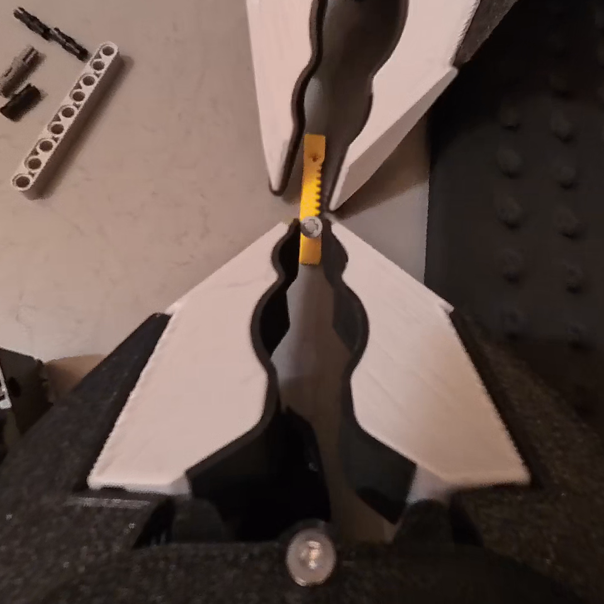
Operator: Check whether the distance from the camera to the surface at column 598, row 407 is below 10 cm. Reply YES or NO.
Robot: NO
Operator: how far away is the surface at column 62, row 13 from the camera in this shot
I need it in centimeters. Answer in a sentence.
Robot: The surface at column 62, row 13 sits 18.6 cm from the camera.
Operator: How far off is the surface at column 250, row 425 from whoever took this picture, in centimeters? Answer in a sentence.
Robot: The surface at column 250, row 425 appears at a camera distance of 7.3 cm.
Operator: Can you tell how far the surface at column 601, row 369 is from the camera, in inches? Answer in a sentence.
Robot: Measured from the camera, the surface at column 601, row 369 is 6.1 in away.
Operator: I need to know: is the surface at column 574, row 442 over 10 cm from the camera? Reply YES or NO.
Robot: NO
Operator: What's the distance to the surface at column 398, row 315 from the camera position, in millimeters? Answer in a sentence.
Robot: Looking through the camera, the surface at column 398, row 315 is about 94 mm away.
